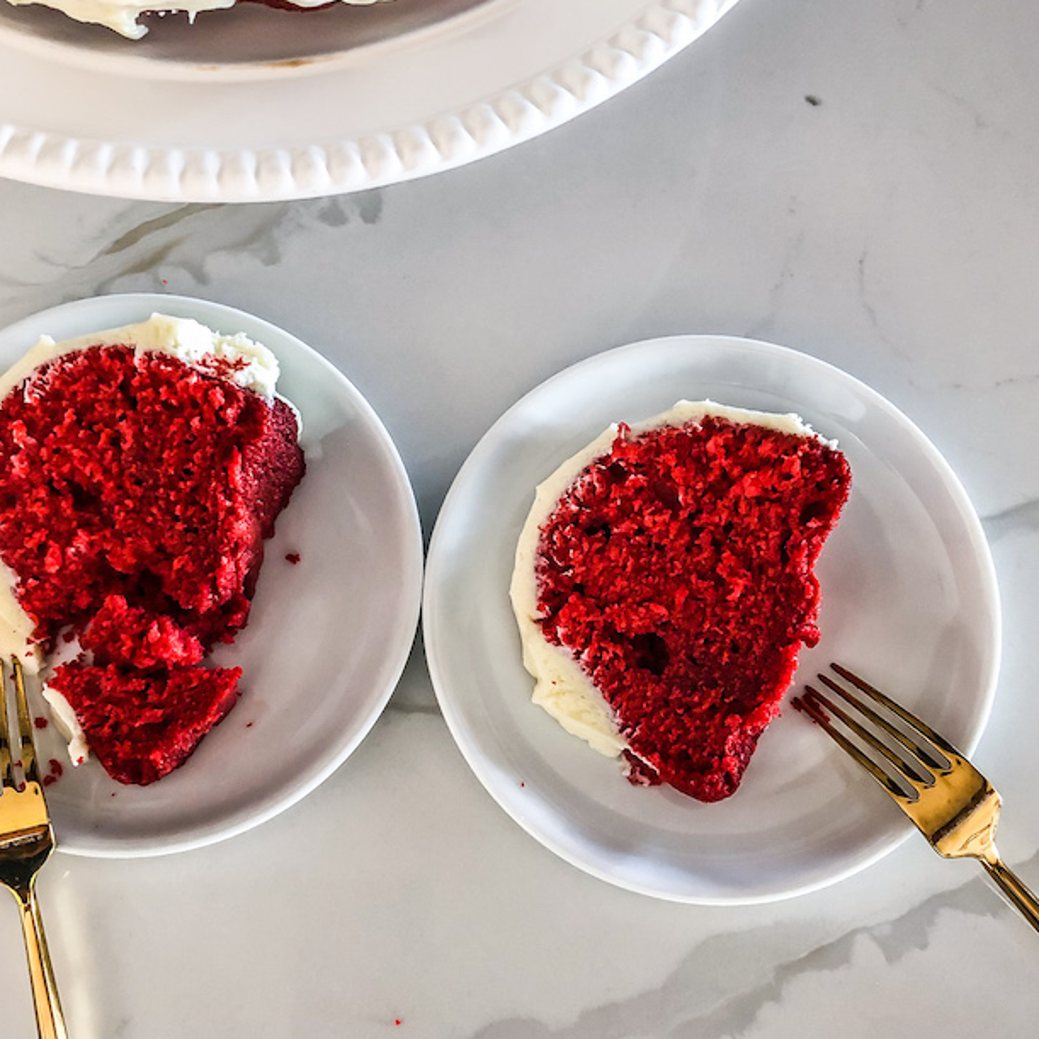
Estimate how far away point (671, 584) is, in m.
0.41
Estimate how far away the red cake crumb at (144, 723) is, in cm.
41.0
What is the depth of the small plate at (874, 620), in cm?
42.4
